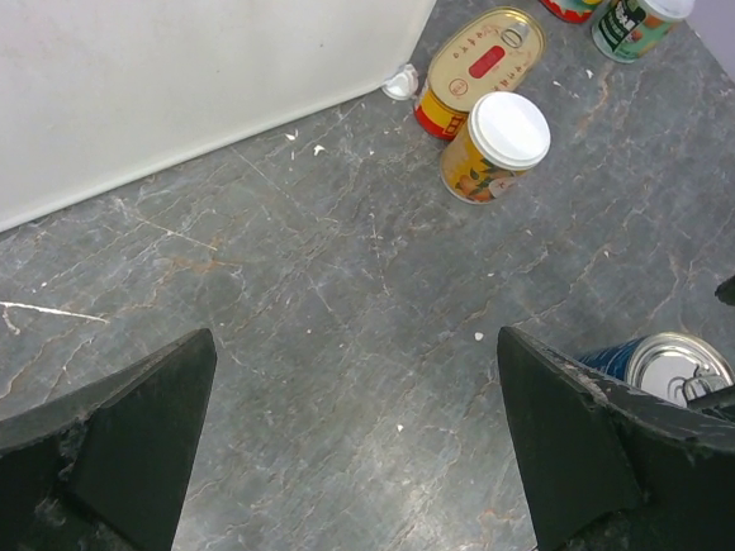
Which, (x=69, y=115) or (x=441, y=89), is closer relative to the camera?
(x=69, y=115)

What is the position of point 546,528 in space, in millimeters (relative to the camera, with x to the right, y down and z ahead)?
(40, 56, 109)

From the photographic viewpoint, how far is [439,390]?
0.38m

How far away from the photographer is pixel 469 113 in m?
0.41

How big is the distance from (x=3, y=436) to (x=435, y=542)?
33.0cm

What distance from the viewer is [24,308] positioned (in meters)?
0.33

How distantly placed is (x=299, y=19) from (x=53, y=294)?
0.803 ft

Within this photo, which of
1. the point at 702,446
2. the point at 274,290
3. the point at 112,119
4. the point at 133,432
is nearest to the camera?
the point at 702,446

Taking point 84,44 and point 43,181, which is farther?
point 43,181

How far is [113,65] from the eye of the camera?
0.26 meters

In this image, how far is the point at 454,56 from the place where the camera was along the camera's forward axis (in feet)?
1.41

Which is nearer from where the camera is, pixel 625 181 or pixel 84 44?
pixel 84 44

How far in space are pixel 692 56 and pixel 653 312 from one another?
1.101 feet

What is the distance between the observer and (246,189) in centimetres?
38.9

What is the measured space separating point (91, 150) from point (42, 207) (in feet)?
0.20

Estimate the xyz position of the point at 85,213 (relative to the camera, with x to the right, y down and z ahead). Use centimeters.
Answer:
(-20.4, -4.5, 35.3)

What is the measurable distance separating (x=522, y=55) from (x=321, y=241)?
0.26m

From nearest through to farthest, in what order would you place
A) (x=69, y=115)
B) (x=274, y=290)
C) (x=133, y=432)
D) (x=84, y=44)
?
1. (x=133, y=432)
2. (x=84, y=44)
3. (x=69, y=115)
4. (x=274, y=290)

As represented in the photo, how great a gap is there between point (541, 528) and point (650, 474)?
52 millimetres

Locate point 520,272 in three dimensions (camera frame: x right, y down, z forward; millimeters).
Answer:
(131, -2, 426)

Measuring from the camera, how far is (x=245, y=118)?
1.221ft

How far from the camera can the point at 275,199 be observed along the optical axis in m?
0.39

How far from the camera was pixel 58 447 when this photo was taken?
0.238 ft
